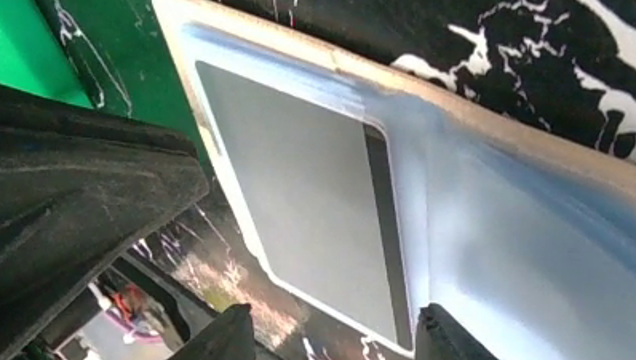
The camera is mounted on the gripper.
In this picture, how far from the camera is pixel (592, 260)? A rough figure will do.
119 mm
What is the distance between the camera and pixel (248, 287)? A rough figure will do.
297 mm
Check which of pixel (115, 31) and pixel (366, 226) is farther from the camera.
pixel (115, 31)
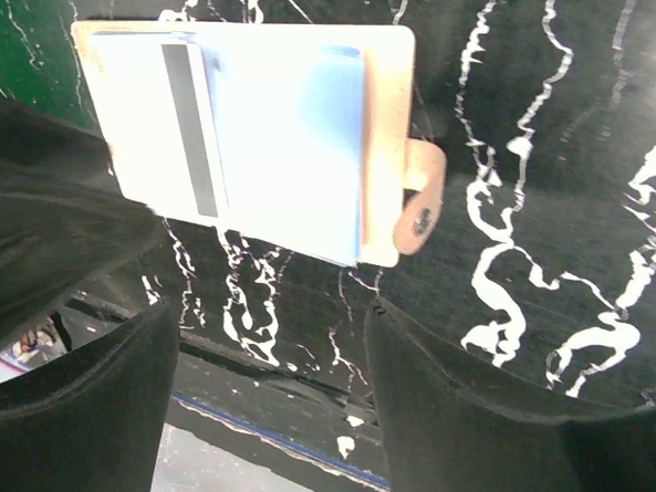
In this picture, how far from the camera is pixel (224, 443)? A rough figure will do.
417 mm
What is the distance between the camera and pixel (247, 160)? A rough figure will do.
212 mm
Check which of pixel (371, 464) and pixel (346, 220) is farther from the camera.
pixel (371, 464)
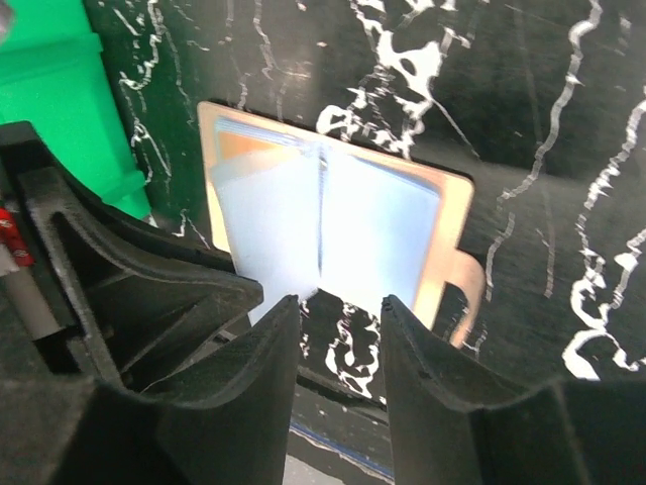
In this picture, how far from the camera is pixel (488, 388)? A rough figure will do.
71 mm
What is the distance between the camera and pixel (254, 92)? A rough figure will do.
234 mm
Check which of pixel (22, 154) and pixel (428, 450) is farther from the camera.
pixel (22, 154)
